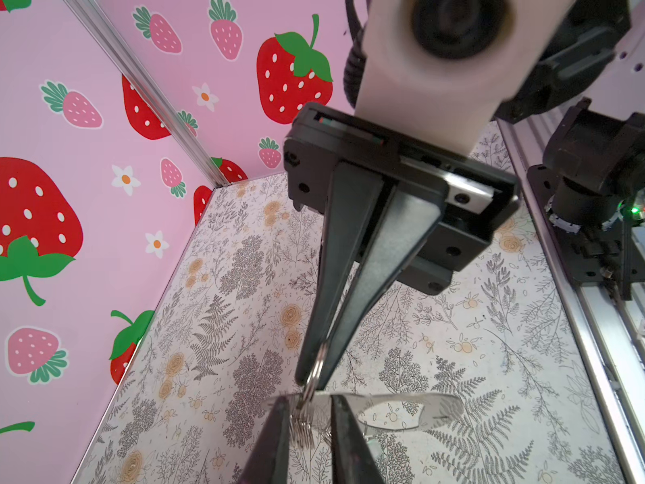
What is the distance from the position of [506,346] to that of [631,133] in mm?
230

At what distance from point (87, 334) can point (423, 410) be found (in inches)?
23.32

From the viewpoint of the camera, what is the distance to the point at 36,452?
0.403 meters

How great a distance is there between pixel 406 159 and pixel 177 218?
725 mm

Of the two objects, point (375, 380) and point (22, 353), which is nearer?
point (375, 380)

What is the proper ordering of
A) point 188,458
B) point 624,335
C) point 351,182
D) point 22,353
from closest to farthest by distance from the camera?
1. point 351,182
2. point 624,335
3. point 188,458
4. point 22,353

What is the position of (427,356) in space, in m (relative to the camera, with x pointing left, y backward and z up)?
(-0.136, -0.350, -0.139)

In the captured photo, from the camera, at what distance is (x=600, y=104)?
0.284 m

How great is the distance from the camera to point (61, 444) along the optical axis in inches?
16.99

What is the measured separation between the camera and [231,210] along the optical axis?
0.709 meters

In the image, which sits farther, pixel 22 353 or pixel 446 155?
pixel 22 353

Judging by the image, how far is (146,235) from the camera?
24.48 inches

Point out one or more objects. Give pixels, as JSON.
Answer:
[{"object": "keyring", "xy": [443, 408]}]

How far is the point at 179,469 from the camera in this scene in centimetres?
37.2

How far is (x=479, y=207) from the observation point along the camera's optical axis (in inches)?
4.74

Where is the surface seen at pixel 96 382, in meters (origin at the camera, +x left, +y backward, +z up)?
(0.436, -0.491, -0.252)

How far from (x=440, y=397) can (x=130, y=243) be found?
25.52 inches

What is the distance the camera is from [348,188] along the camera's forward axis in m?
0.109
